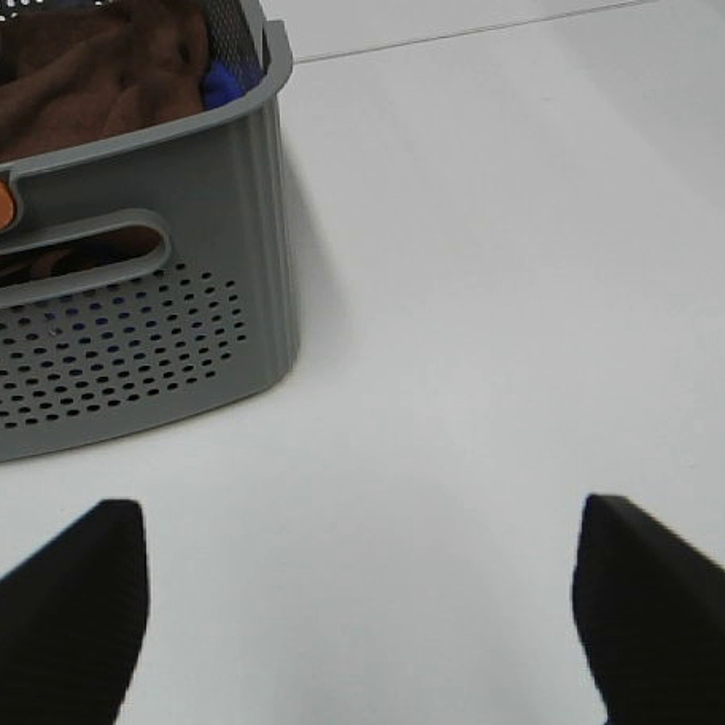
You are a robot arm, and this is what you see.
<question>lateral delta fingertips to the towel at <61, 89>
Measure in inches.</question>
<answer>Left by 7 inches.</answer>
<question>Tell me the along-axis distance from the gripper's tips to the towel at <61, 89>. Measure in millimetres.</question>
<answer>409 millimetres.</answer>
